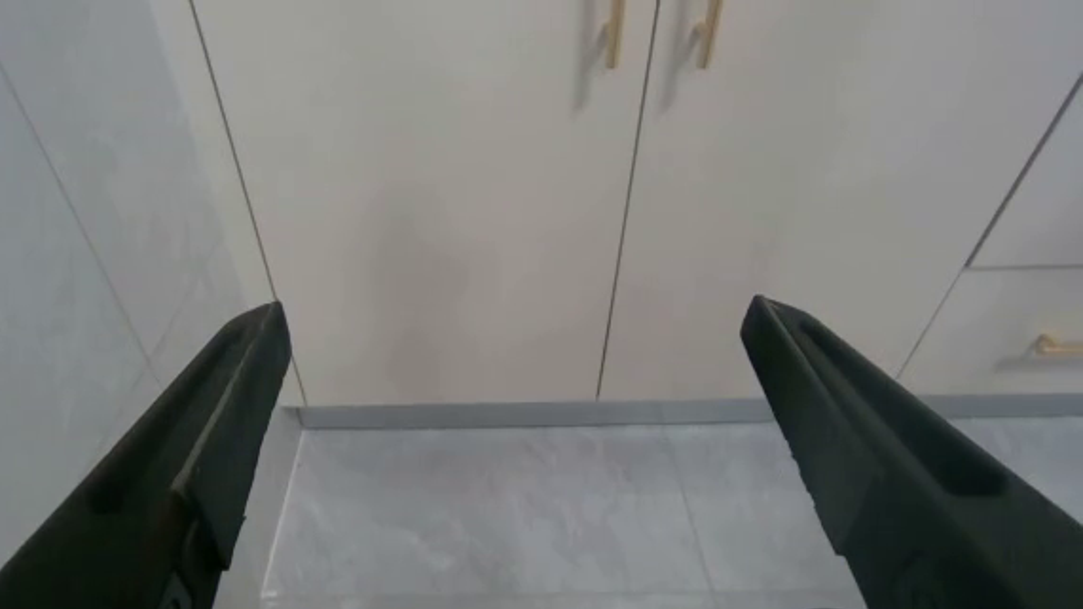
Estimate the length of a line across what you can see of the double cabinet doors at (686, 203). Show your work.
Physical size ≈ 79.9 cm
Endpoints: (253, 203), (1000, 203)
Apparent size = 1000 − 253 = 747 px
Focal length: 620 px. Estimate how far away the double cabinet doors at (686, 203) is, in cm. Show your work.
Distance = focal length × physical size ÷ apparent size = 620 × 79.9 ÷ 747 = 66.3 cm
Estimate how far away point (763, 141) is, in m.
0.605
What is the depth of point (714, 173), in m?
0.626
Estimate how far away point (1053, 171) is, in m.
0.636
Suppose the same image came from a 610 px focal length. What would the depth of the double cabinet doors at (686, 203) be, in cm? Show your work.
Distance = focal length × physical size ÷ apparent size = 610 × 79.9 ÷ 747 = 65.2 cm
